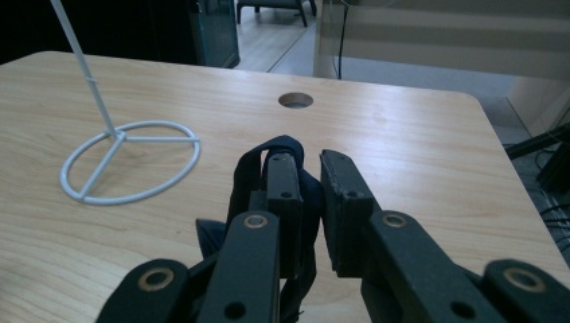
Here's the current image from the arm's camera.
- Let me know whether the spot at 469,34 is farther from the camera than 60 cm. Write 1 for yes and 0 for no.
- 1
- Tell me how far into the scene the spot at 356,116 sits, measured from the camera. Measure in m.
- 0.376 m, roughly.
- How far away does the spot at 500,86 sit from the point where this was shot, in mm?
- Close to 1894 mm.
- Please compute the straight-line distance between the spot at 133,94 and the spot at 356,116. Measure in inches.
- Around 12.7 in.
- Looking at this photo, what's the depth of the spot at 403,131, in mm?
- 349 mm, roughly.
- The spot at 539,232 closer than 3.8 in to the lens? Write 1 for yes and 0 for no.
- 0
